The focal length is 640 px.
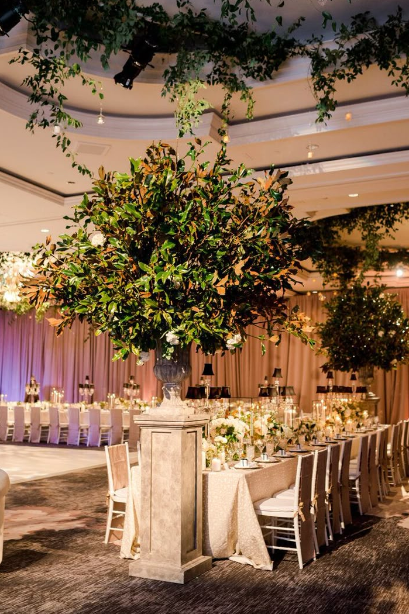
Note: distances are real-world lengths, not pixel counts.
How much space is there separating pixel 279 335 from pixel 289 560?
1.88m

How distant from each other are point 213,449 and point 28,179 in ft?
14.9

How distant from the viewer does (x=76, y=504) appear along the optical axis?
7157mm

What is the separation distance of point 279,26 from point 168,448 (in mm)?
3811

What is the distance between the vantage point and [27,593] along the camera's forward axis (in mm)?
4152

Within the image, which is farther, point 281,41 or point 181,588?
point 281,41

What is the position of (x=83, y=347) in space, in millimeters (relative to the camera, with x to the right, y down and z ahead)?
(-3768, 1247, 19913)

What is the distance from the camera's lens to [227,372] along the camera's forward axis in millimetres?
18145

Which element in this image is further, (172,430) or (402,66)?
(402,66)

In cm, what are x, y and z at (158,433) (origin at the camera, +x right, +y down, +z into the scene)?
(-32, 89, 448)

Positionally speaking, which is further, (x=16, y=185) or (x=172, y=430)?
(x=16, y=185)

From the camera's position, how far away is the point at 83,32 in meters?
5.36

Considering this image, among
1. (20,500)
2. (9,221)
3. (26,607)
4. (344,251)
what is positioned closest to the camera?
(26,607)

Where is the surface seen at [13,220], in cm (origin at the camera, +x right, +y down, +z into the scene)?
(-289, -131, 969)

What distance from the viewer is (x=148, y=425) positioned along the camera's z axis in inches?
177

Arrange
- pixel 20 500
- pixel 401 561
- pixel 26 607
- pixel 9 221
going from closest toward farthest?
pixel 26 607
pixel 401 561
pixel 20 500
pixel 9 221

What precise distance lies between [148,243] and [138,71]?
1.95 m

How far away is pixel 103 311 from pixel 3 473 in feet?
5.41

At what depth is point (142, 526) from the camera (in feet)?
14.6

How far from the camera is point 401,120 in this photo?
6200 millimetres

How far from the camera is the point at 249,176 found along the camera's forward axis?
7.78 meters

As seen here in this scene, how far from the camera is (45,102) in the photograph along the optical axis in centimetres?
562

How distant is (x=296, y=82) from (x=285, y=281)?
2.45 metres
